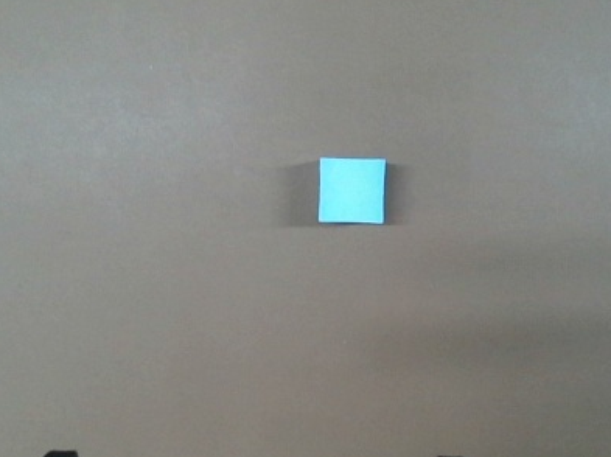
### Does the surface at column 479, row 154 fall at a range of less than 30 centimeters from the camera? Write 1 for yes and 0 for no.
0

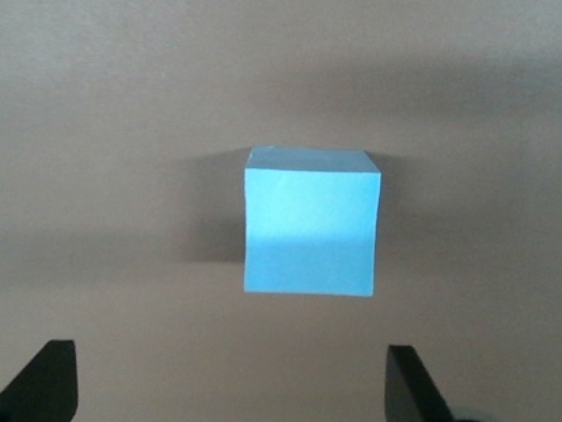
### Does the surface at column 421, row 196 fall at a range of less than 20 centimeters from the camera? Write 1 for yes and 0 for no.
0

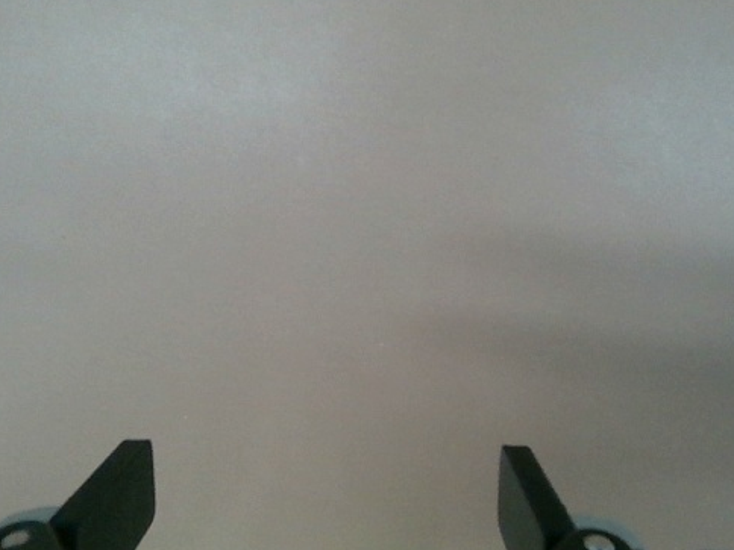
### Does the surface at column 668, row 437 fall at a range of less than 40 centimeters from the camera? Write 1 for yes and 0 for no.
0

